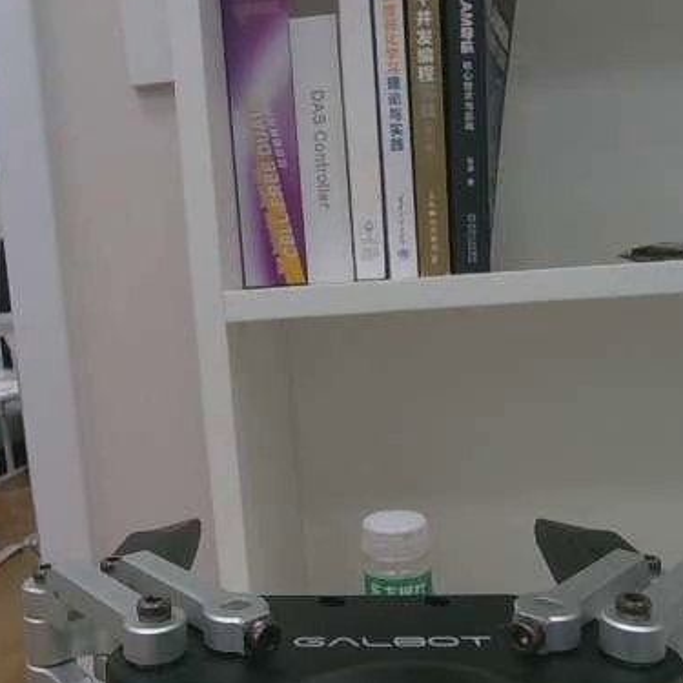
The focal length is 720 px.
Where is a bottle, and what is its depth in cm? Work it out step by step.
Location: (396, 541)
Edge pixels: (363, 552), (428, 552)
Apparent span = 428 - 363 = 65 px
Real span ≈ 3.8 cm
Depth = focal length * real span / apparent span = 720 * 3.8 / 65 = 42.1 cm
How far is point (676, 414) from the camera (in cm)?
64.0
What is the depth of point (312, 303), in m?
0.415
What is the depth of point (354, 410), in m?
0.664
